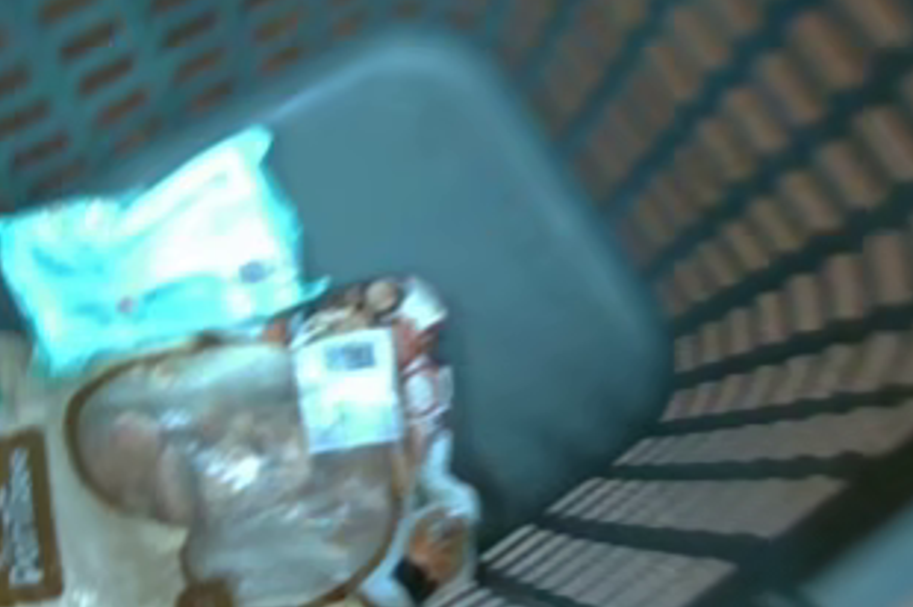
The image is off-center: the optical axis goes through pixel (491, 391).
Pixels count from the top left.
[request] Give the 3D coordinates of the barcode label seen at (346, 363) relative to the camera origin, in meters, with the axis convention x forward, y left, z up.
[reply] (0.405, 0.060, 0.012)
